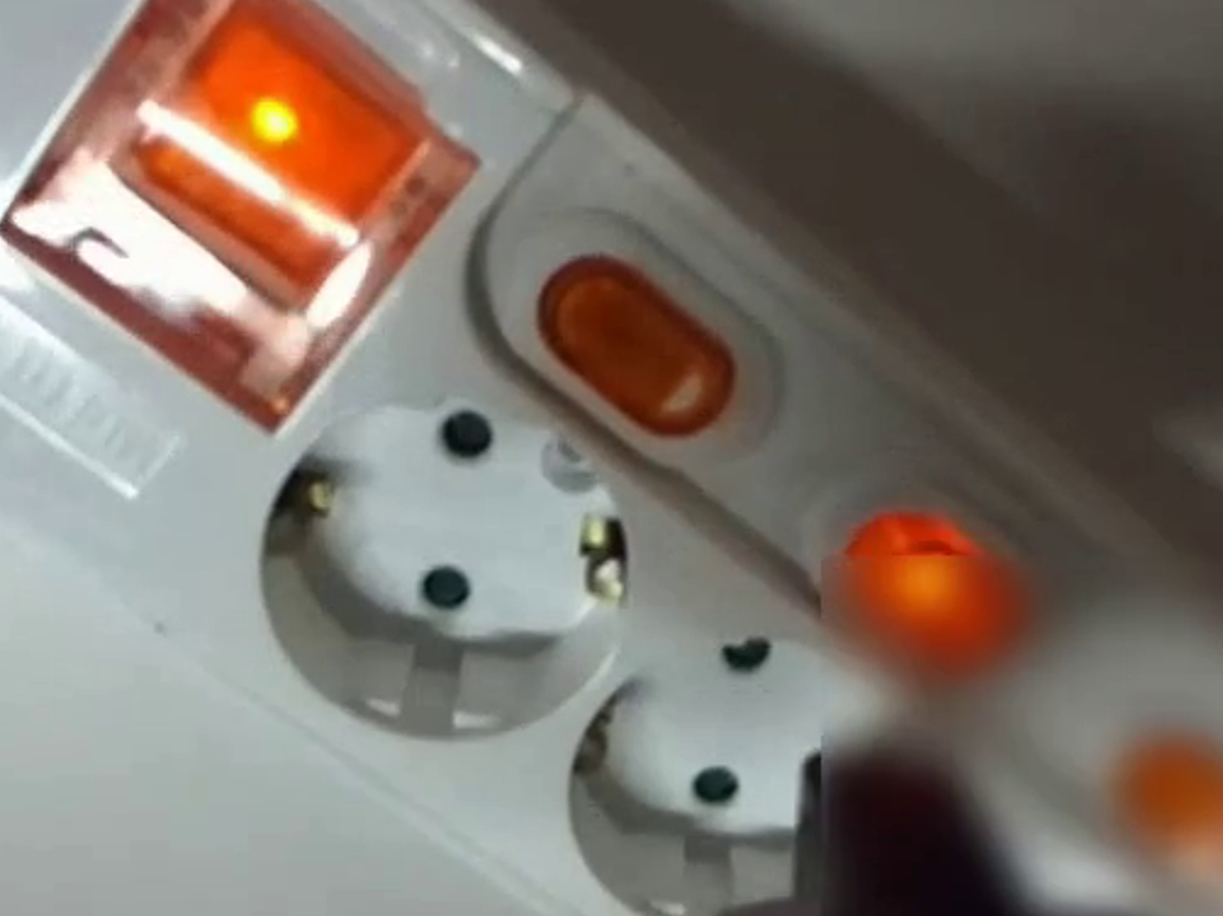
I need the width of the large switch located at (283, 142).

It measures about 1.3 inches.

